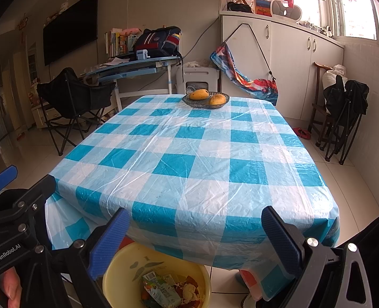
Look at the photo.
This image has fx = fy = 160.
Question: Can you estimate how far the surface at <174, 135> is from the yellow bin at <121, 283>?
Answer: 368 millimeters.

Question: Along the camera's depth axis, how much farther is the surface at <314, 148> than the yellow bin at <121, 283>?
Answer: 803 millimeters.

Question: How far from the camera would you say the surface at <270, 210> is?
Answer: 96 millimeters.

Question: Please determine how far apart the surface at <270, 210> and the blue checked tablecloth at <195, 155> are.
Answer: 179 millimeters.

